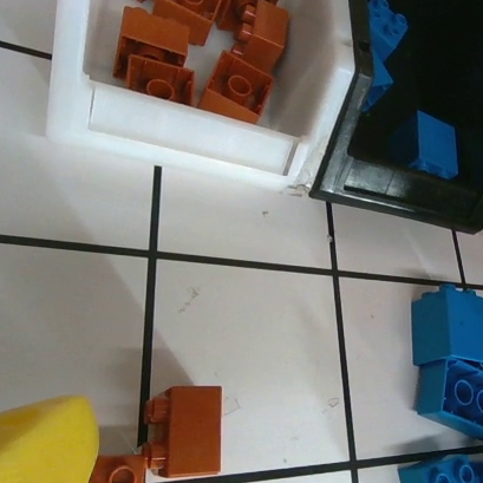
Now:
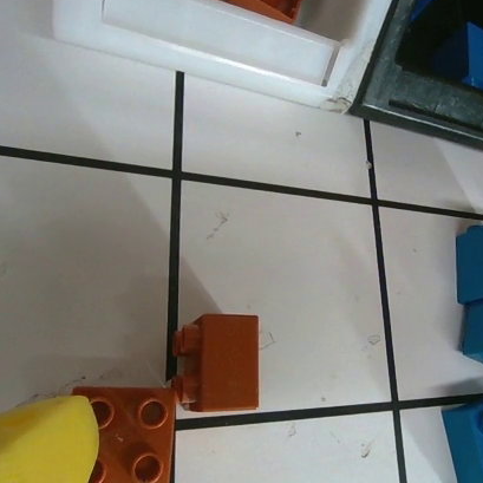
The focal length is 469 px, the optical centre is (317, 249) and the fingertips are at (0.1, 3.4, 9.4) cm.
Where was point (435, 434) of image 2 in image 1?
out of view
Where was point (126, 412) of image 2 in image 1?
[99, 480]
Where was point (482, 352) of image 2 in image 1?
[435, 412]
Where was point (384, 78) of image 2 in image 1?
[338, 167]
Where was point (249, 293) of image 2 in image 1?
[217, 362]
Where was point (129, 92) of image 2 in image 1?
[111, 182]
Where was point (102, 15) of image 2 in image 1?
[89, 123]
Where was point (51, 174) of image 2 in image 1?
[38, 257]
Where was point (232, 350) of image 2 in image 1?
[196, 419]
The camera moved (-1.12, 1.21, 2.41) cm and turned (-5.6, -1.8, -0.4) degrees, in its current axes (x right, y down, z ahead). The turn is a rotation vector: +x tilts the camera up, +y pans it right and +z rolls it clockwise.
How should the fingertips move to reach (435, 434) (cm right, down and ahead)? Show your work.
Same point in image 1: out of view, so can't triangulate
Depth by eye ≈ 21.9 cm
Right of the camera = (x - centre x) · depth / focal length = (435 - 317) · 21.9 / 469 = 5.5 cm
Down from the camera = (y - centre y) · depth / focal length = (434 - 249) · 21.9 / 469 = 8.6 cm
Offset = (right, down, depth) - fingertips = (5.5, 8.6, 21.9) - (0.1, 3.4, 9.4) = (5.4, 5.2, 12.5) cm
If I closed now, would that point be between the fingertips? no
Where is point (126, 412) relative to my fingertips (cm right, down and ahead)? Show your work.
Same point in image 1: (99, 480)
Lens distortion: small
Corrected for the turn = (99, 480) rotated by (5.6, 1.8, 0.4) degrees = (124, 421)
Shift in y = 421 - 412 = 9 px, too small to triangulate
Depth by eye ≈ 14.5 cm
Right of the camera = (x - centre x) · depth / focal length = (126 - 317) · 14.5 / 469 = -5.9 cm
Down from the camera = (y - centre y) · depth / focal length = (412 - 249) · 14.5 / 469 = 5.0 cm
Offset = (right, down, depth) - fingertips = (-5.9, 5.0, 14.5) - (0.1, 3.4, 9.4) = (-6.0, 1.6, 5.1) cm
If I closed now, would that point be between the fingertips? no
